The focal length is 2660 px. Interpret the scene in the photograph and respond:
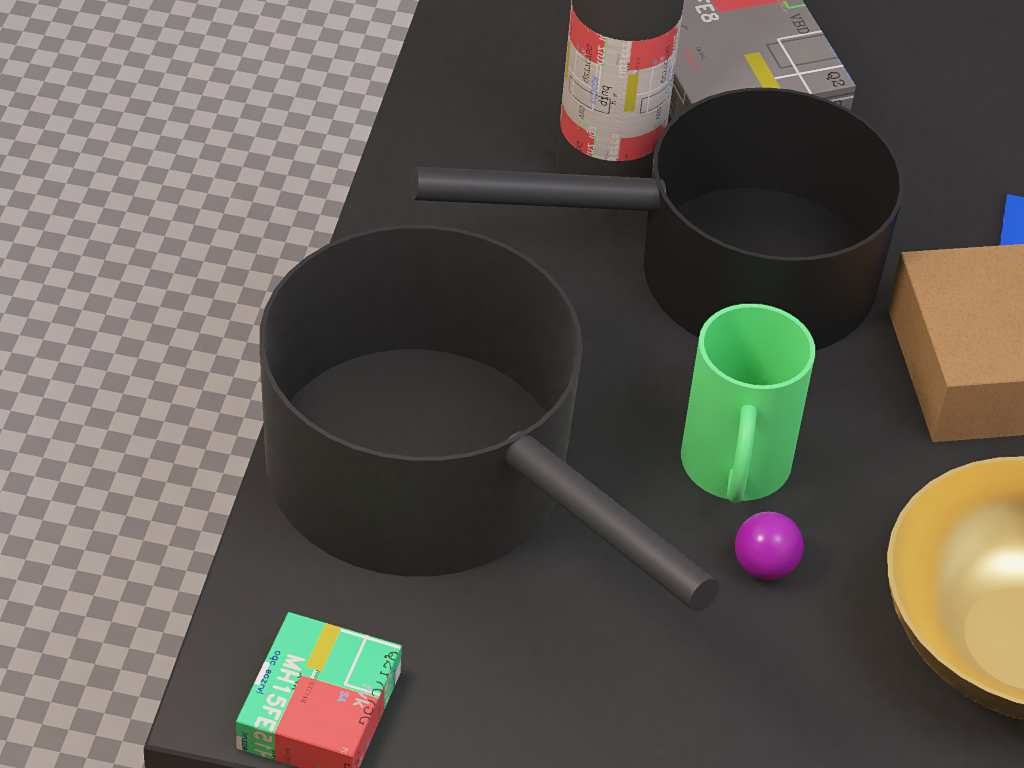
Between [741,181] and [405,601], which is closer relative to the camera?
[405,601]

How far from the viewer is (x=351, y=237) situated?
5.580 ft

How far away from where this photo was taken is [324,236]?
9.436 ft

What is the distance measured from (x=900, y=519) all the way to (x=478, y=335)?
0.315 m

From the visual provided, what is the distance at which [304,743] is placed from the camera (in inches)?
60.77

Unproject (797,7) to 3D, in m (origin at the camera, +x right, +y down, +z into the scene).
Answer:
(0.214, -0.283, 1.998)

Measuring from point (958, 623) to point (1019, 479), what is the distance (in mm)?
101

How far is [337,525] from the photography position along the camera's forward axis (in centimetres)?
164.6

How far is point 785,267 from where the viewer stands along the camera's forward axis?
1743 millimetres

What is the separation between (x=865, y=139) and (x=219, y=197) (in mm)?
1208

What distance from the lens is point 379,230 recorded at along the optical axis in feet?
5.599

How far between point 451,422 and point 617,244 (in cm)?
21.1

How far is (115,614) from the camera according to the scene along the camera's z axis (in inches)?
99.18

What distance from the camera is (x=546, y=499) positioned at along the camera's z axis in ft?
5.514

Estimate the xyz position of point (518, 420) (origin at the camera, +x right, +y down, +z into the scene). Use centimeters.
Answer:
(0.4, 2.4, 175.3)

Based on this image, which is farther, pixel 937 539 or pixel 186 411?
pixel 186 411

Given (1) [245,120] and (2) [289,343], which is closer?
(2) [289,343]

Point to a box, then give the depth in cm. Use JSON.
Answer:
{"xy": [318, 695], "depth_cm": 156.5}
